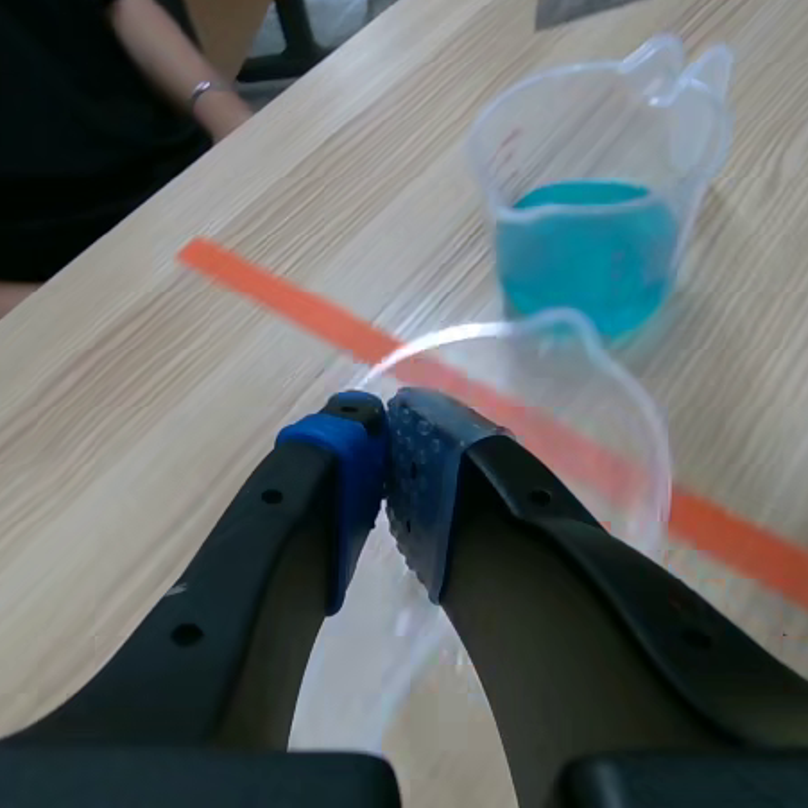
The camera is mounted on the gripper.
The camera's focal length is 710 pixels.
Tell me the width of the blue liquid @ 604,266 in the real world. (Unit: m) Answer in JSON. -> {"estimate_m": 0.070}
